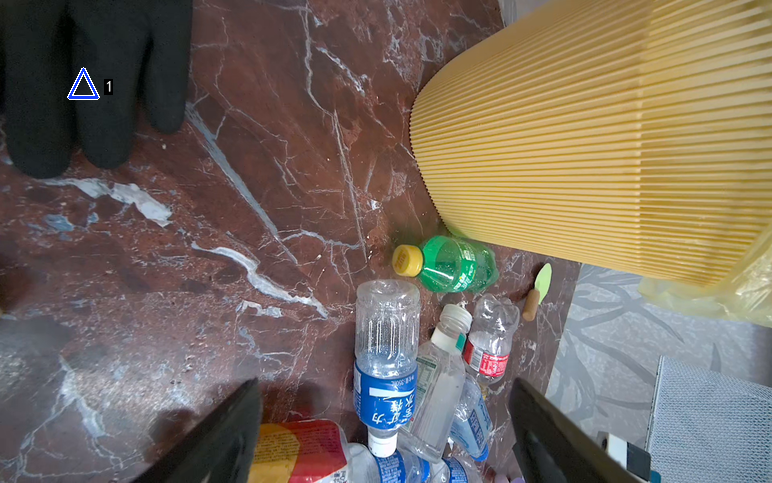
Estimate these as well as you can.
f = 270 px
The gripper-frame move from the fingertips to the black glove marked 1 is 152 mm to the left, 93 mm up and 98 mm forward.
